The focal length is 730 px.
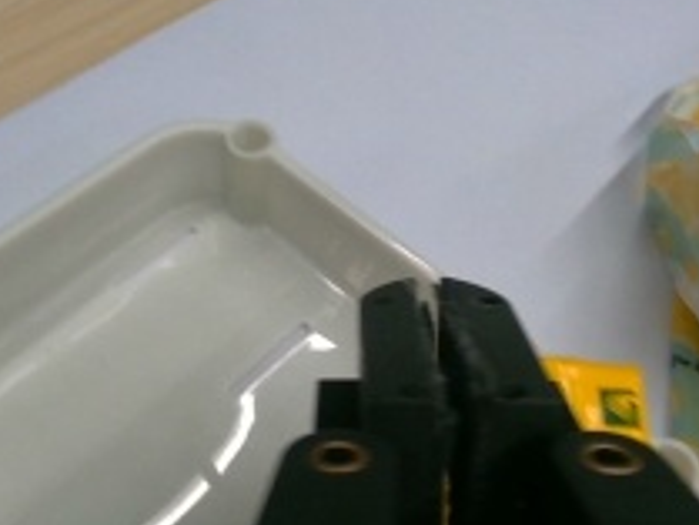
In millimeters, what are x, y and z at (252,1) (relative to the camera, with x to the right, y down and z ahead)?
(-45, -120, 341)

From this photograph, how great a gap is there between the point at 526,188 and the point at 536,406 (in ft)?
0.732

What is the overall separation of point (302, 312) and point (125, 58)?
0.146 meters

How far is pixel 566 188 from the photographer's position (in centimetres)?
29.5

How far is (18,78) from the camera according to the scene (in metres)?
0.328

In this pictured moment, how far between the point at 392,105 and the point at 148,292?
0.133 metres

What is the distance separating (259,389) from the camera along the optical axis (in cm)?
23.2

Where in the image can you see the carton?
[603,396]

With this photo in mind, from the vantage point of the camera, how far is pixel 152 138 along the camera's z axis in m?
0.237

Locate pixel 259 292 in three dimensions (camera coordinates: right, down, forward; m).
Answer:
(-0.031, 0.011, 0.251)

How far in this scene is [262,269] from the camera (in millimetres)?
257

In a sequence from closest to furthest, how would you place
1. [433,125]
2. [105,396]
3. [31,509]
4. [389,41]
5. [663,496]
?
[663,496]
[31,509]
[105,396]
[433,125]
[389,41]

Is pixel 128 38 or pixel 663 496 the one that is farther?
pixel 128 38

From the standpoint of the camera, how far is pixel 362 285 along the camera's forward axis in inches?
9.65

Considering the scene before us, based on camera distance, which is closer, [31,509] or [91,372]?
[31,509]

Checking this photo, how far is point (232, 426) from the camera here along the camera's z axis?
225 mm

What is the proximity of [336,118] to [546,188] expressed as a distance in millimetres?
91

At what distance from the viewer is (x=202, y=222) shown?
26.5 centimetres
